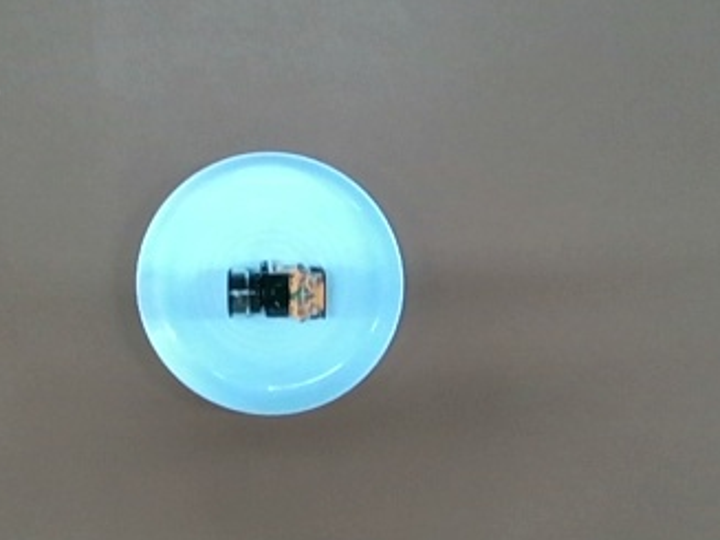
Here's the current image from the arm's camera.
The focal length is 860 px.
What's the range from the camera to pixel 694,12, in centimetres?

Approx. 59.3 centimetres.

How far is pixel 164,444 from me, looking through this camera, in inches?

Approx. 24.2 inches.

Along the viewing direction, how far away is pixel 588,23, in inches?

Approx. 23.2 inches.

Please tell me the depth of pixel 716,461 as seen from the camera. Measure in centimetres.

Approx. 64.6 centimetres.

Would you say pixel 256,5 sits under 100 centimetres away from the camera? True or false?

True.

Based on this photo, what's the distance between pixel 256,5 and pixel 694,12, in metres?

Approx. 0.293 metres.

